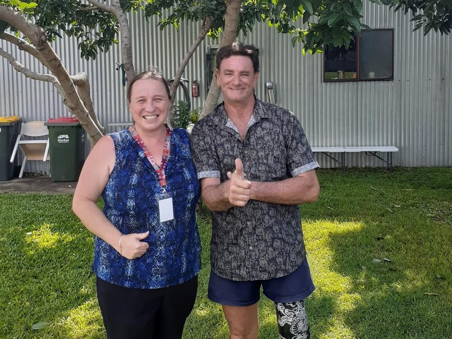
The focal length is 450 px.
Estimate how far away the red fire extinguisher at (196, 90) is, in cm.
921.1
